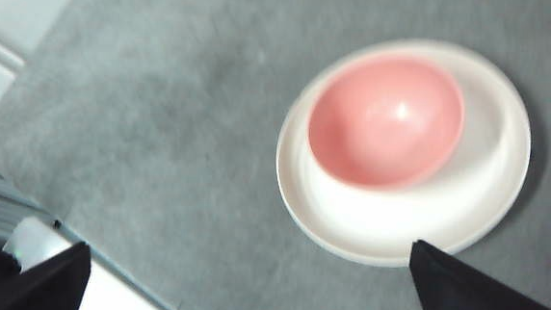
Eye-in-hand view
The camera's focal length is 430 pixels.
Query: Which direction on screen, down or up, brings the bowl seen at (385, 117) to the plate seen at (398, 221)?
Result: down
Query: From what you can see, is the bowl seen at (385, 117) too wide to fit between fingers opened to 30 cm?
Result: no
